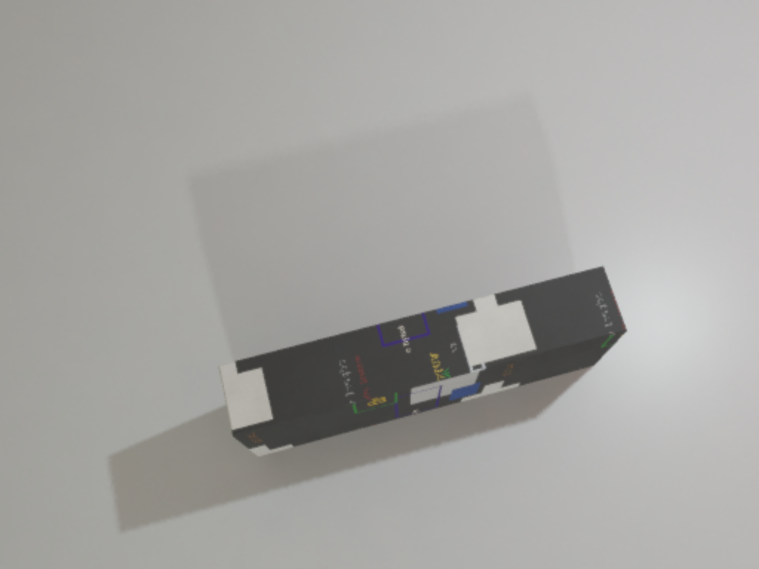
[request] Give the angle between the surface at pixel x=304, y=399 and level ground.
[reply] 0 degrees
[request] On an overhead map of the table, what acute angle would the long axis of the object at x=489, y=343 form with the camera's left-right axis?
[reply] 15 degrees
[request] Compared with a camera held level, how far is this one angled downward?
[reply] 71 degrees
